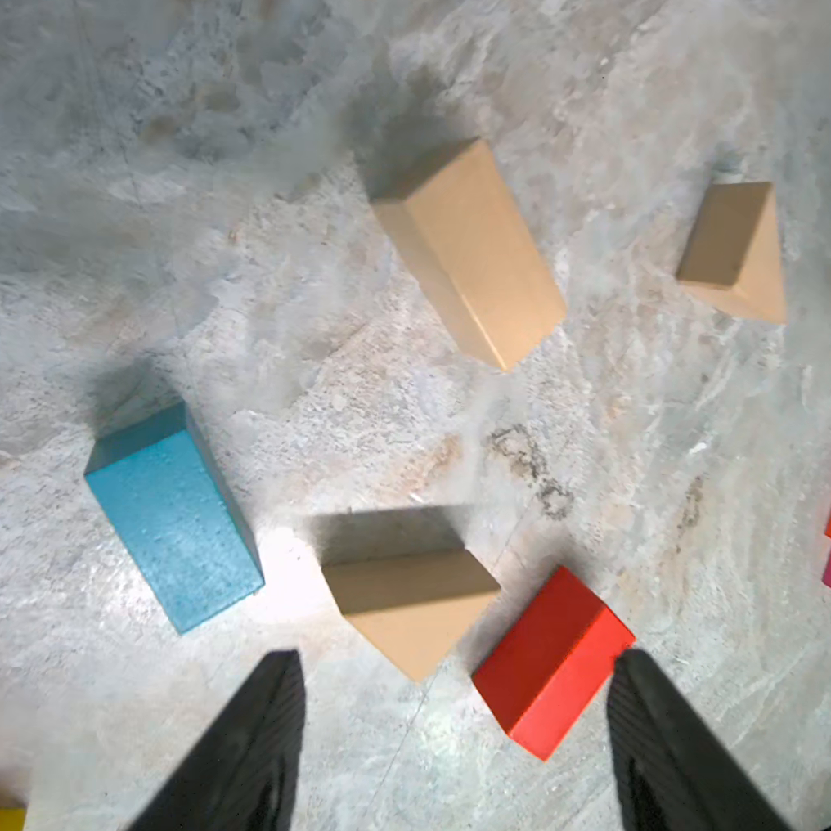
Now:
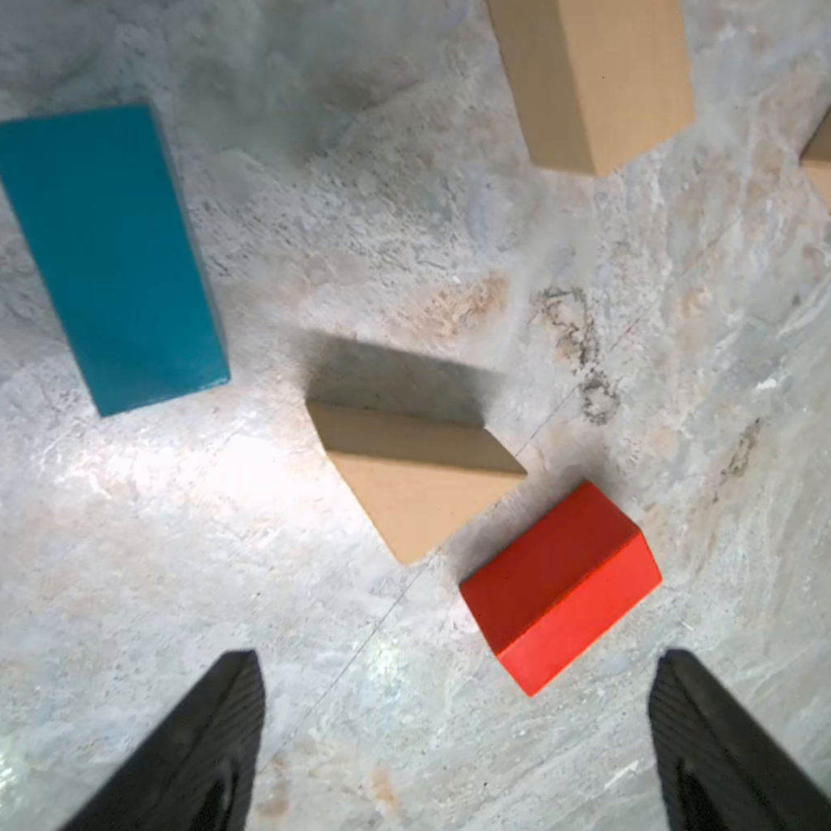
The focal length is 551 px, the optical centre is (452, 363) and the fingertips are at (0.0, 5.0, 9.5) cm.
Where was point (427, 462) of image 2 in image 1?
[418, 601]
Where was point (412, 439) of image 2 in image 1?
[404, 583]
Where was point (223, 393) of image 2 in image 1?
[259, 585]
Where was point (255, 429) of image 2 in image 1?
[286, 599]
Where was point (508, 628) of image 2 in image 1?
[514, 707]
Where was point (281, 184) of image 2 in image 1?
[278, 422]
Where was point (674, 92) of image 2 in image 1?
[548, 300]
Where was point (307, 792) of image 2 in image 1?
out of view
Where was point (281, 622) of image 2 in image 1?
[330, 741]
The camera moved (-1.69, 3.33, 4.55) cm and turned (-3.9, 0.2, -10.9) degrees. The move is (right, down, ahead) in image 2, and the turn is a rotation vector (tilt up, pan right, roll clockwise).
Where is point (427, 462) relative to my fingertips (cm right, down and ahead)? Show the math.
In image 1: (418, 601)
Lens distortion: small, but non-square pixels can throw off triangulation
Estimated depth: about 13.4 cm
Right of the camera = (x - centre x) * depth / focal length = (427 - 452) * 13.4 / 551 = -0.6 cm
Down from the camera = (y - centre y) * depth / focal length = (462 - 363) * 13.4 / 551 = 2.4 cm
From the fingertips = (right, down, depth) - fingertips = (-0.6, 2.4, 13.4) - (0.0, 5.0, 9.5) = (-0.6, -2.6, 3.9) cm
If I closed now, would that point be between the fingertips? no
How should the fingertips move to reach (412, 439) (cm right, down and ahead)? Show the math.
In image 1: (404, 583)
Lens distortion: small, but non-square pixels can throw off triangulation
Estimated depth: about 14.2 cm
Right of the camera: about -1.0 cm
Down from the camera: about 1.8 cm
From the fingertips = (right, down, depth) - fingertips = (-1.0, 1.8, 14.2) - (0.0, 5.0, 9.5) = (-1.0, -3.2, 4.7) cm
If I closed now, would that point be between the fingertips? no
